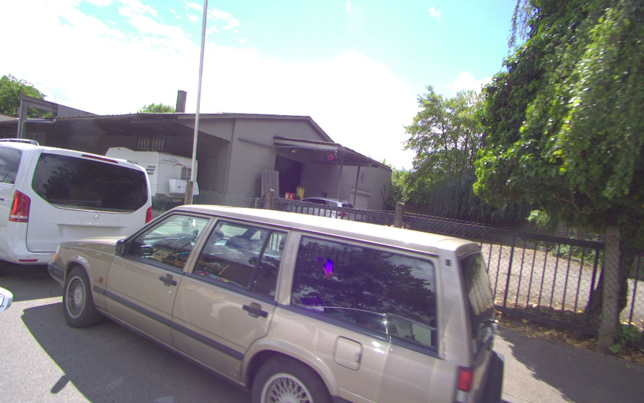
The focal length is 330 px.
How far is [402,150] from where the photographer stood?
37333 mm

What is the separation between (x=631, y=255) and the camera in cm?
439

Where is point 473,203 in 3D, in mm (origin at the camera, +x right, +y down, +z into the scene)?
(14146, -643, 31260)

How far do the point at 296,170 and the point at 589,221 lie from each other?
18663 millimetres

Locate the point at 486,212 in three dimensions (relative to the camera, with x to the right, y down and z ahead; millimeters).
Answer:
(12910, 161, 26147)

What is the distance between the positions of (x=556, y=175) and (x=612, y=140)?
3.24 ft

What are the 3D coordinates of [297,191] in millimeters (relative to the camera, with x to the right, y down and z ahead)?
(-1743, -1200, 22300)

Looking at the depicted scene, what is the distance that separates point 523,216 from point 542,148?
24.4m

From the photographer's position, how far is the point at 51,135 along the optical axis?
87.5ft

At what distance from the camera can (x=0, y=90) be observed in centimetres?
5618

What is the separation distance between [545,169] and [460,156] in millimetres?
28602

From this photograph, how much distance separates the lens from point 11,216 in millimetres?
4120

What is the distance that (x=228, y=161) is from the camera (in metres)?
17.4

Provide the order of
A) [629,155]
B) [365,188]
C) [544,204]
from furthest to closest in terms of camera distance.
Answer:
[365,188]
[544,204]
[629,155]

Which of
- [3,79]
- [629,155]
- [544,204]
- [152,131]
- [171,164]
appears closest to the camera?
[629,155]

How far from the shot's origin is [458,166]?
32290 mm

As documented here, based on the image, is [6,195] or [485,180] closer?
[6,195]

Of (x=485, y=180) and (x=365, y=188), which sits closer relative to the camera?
(x=485, y=180)

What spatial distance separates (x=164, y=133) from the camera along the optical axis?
755 inches

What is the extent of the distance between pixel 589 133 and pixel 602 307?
3.12m

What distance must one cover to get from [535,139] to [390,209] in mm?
32404

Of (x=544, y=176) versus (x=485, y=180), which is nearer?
(x=544, y=176)

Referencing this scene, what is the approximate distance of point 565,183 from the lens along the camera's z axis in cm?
393
